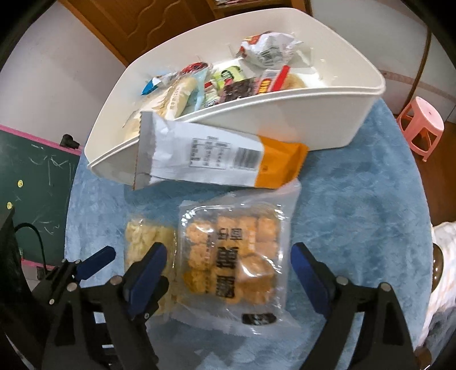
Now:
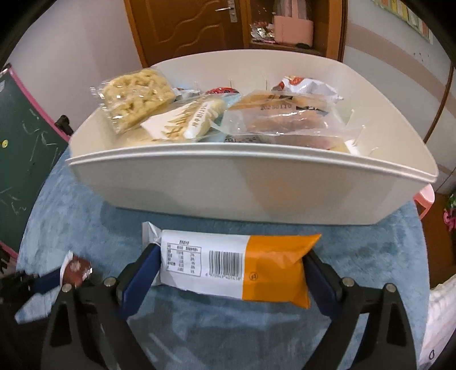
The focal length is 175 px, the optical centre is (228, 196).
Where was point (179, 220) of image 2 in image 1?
hidden
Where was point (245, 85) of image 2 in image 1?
[211, 55]
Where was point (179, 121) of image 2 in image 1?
[160, 106]
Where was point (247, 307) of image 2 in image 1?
hidden
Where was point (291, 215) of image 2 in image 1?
hidden
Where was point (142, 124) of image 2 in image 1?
[135, 119]
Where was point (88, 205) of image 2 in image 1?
[114, 193]
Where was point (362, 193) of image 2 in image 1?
[299, 119]
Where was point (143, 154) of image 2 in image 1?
[138, 140]
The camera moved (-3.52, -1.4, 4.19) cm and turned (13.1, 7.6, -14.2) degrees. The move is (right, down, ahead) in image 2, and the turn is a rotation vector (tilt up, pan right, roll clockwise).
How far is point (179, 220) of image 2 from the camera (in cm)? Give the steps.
In image 1: hidden, so can't triangulate
Depth: about 15.1 cm
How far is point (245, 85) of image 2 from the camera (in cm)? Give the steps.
In image 1: (211, 55)
Lens distortion: too large to triangulate
Depth: about 24.7 cm
